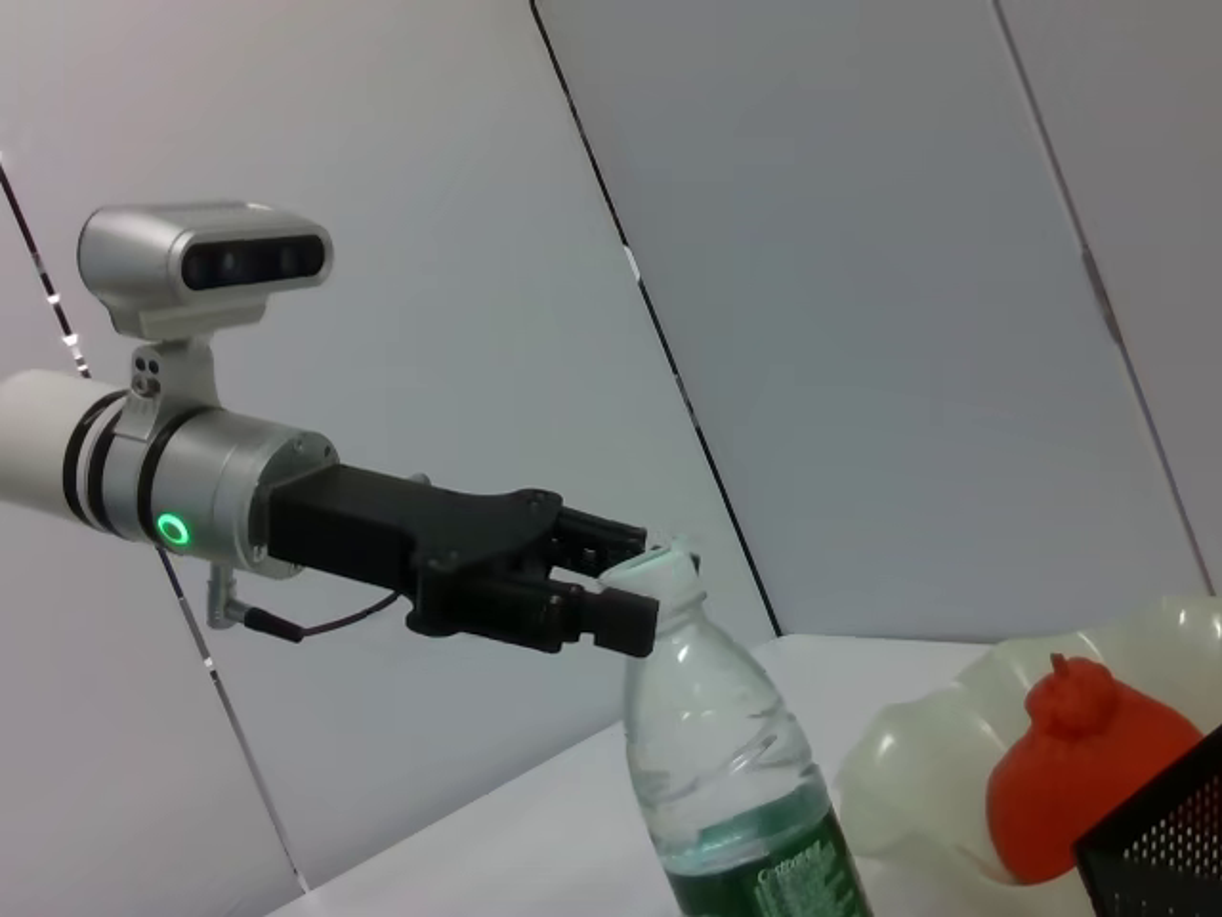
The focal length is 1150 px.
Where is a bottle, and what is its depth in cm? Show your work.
Pixel: (732, 793)
Opposite edges: (632, 780), (795, 720)
Size in the image = sqrt((795 - 632)^2 + (780 - 720)^2) = 174 px
Real size ≈ 5.7 cm
Depth = focal length * real size / size in the image = 1150 * 5.7 / 174 = 37.7 cm
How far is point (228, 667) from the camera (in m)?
0.81
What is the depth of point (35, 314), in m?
0.78
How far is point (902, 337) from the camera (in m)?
0.71
